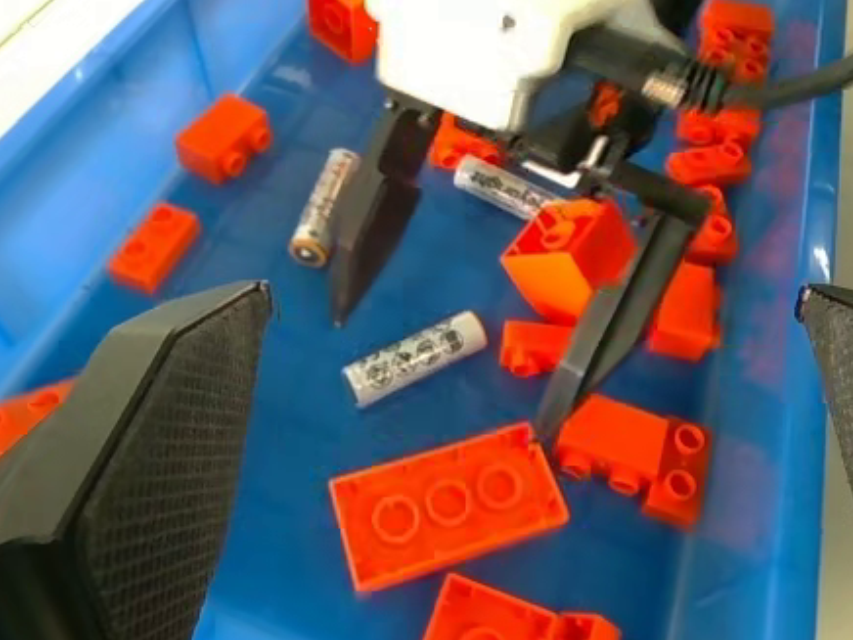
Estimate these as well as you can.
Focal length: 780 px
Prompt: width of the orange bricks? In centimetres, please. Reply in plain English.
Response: Maybe 3.0cm.

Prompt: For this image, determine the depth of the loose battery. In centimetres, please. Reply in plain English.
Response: The loose battery sits about 23.9cm away.

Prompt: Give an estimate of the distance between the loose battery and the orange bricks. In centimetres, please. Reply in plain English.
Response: It comes to 4.8cm.

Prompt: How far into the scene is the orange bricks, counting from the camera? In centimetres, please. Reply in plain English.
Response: Its depth is about 20.8cm.

